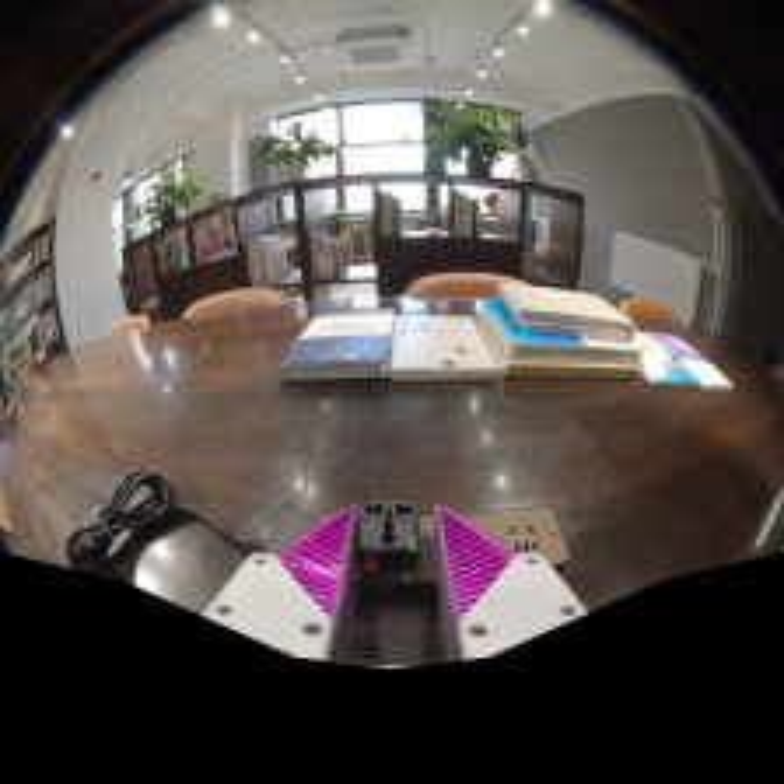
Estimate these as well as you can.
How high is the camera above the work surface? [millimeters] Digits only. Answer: 224
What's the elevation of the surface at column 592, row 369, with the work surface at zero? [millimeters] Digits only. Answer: 16
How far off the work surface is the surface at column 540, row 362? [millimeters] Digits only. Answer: 23
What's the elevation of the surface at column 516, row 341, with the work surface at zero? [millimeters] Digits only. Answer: 51
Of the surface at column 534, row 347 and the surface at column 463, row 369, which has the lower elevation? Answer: surface at column 463, row 369
